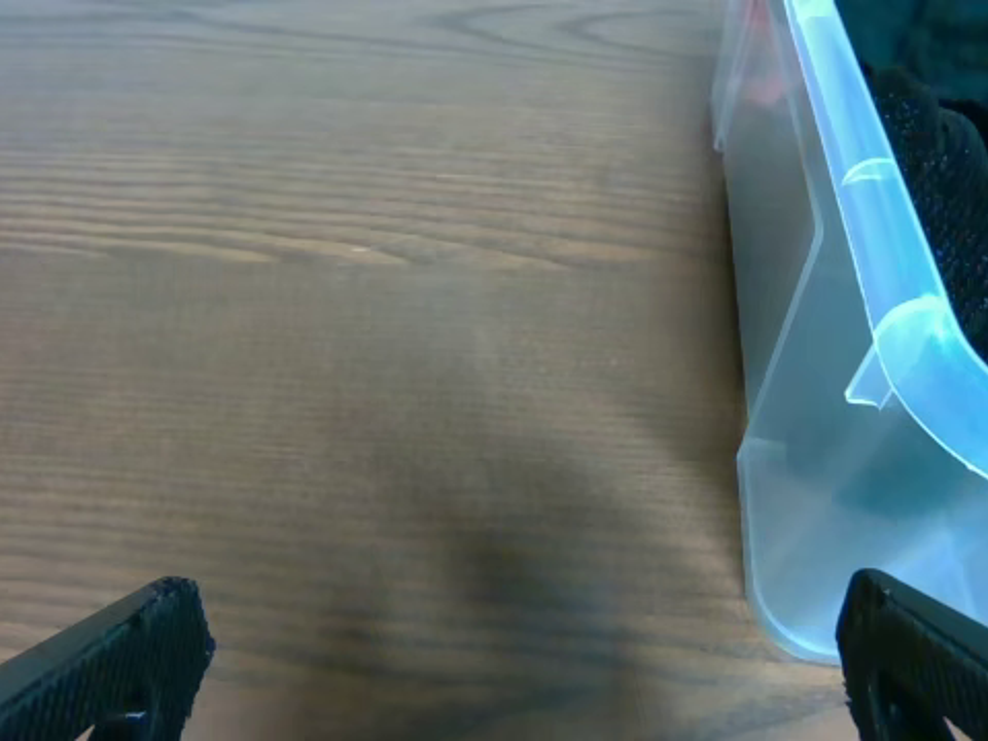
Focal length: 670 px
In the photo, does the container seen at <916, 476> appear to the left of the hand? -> No
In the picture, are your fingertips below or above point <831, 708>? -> Above
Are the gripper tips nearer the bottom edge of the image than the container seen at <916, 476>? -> Yes
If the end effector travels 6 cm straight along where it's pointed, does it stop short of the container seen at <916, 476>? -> No
